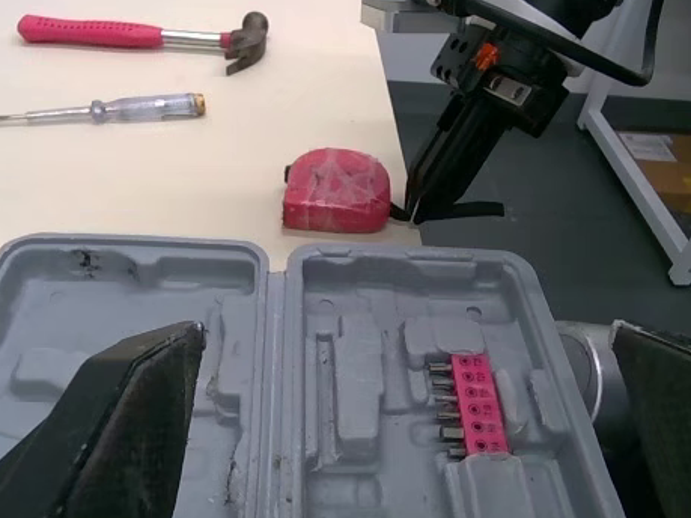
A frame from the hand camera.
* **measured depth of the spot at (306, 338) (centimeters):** 25.2
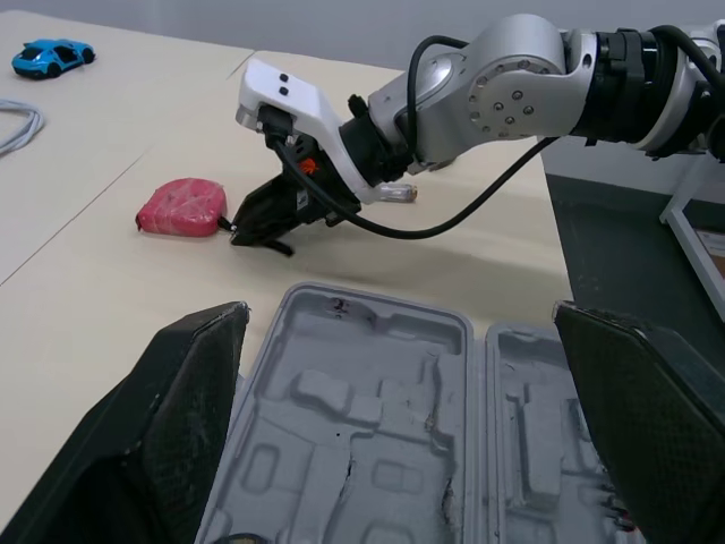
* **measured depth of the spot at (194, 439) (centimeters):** 7.0
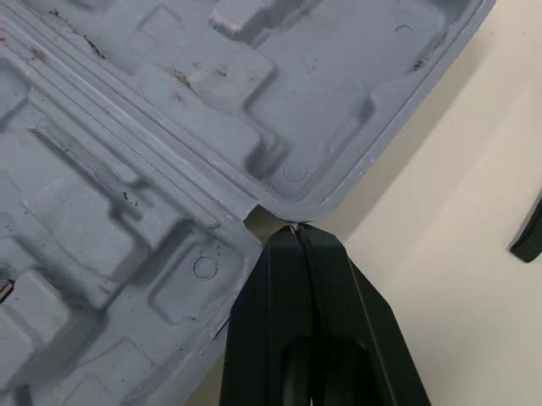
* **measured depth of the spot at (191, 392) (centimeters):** 9.5
